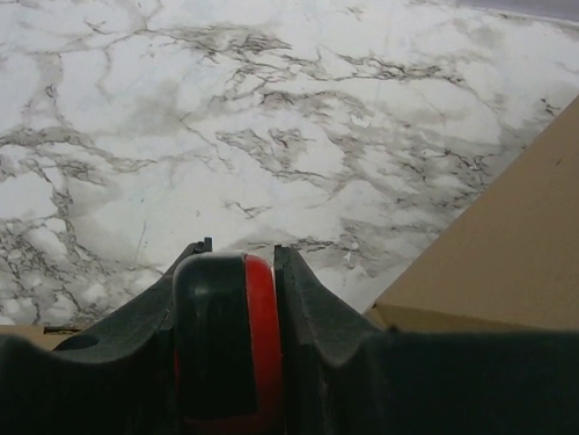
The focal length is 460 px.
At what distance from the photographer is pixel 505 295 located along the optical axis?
146 mm

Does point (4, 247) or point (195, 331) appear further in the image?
point (4, 247)

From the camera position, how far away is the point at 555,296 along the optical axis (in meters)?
0.13

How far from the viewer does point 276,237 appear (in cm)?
32.6

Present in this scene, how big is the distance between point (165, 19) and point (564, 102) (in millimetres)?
338

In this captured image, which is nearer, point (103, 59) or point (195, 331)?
point (195, 331)

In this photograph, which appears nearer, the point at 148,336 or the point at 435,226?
the point at 148,336

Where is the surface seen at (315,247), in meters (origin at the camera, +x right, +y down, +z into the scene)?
(0.018, 0.021, 0.324)

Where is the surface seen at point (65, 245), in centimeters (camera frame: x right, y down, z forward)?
(-16.3, 2.0, 32.3)

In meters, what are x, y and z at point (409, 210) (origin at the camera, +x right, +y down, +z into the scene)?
(0.086, -0.005, 0.333)

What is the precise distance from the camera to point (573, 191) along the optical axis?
0.16 m

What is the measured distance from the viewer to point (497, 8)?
15.42 inches

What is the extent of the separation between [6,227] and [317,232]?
0.759 feet

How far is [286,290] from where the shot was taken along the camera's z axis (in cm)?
10.5

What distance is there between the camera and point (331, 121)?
356 millimetres

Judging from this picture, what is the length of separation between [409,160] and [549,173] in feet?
0.53

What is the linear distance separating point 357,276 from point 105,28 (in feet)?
0.98

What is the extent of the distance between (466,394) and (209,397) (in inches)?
2.58

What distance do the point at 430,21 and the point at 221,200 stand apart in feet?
0.78

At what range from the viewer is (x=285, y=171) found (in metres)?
0.34

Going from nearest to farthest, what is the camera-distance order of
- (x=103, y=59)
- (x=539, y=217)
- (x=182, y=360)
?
1. (x=182, y=360)
2. (x=539, y=217)
3. (x=103, y=59)

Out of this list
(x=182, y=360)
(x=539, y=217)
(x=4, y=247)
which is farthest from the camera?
(x=4, y=247)

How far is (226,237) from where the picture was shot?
0.33 m
